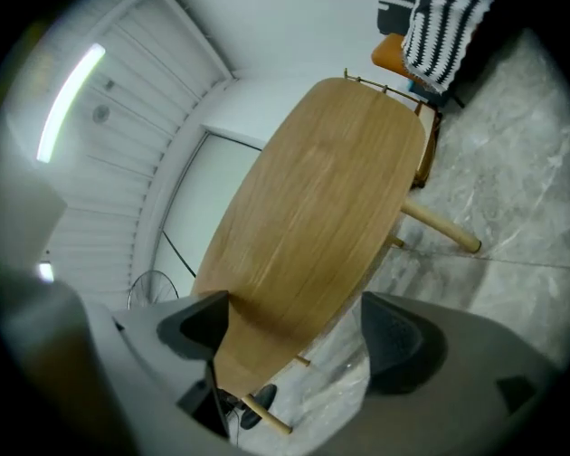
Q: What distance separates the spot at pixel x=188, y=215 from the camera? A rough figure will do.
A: In camera coordinates, the spot at pixel x=188, y=215 has a depth of 1.7 m.
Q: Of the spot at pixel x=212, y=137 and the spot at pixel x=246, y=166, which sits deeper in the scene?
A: Of the spot at pixel x=212, y=137 and the spot at pixel x=246, y=166, the more remote from the camera is the spot at pixel x=212, y=137.
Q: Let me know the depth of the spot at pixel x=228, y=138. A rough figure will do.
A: The depth at the spot at pixel x=228, y=138 is 1.6 m.
